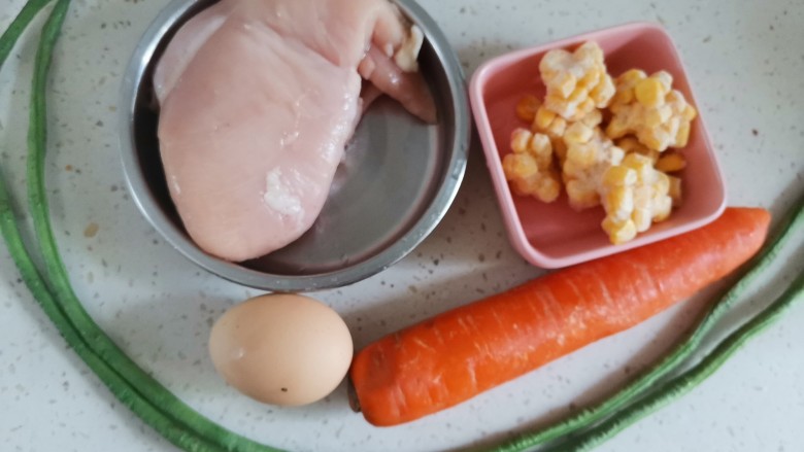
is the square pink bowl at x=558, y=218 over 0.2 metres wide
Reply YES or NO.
NO.
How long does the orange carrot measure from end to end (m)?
0.185 metres.
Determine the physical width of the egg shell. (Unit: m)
0.042 metres.
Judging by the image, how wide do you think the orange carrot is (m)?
0.033 metres.
